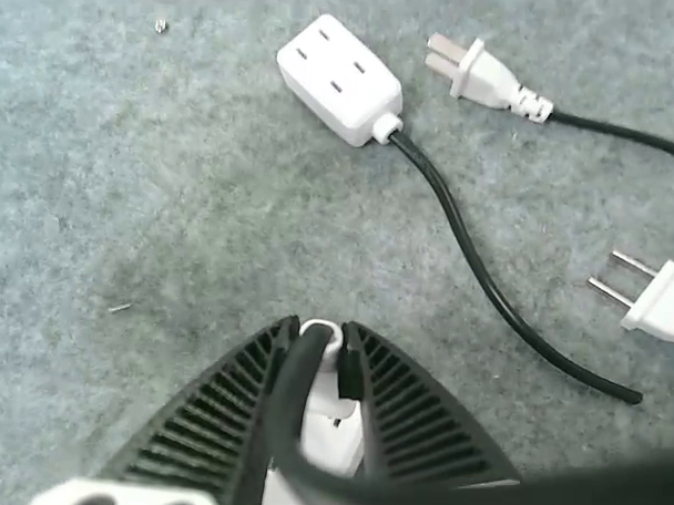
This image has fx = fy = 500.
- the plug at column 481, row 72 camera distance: 21.3 centimetres
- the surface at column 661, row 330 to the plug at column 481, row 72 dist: 12.1 centimetres
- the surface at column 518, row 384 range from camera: 18.6 centimetres
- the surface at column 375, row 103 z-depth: 21.3 centimetres
